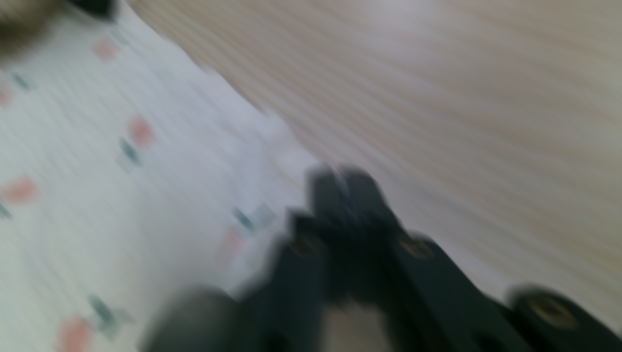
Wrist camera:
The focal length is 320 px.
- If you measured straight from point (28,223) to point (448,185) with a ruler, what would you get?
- 19.3 centimeters
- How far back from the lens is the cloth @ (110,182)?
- 15.6 centimeters
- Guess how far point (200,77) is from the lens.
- 18.0 centimeters
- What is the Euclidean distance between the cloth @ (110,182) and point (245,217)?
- 8.9 centimeters
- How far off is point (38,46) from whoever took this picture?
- 23.6 centimeters
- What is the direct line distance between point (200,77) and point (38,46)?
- 15.7 centimeters
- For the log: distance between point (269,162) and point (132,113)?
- 10.1 centimeters
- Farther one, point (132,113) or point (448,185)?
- point (132,113)
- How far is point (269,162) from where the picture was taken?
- 12.8 centimeters
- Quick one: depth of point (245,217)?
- 11.1 centimeters
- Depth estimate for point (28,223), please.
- 15.4 centimeters
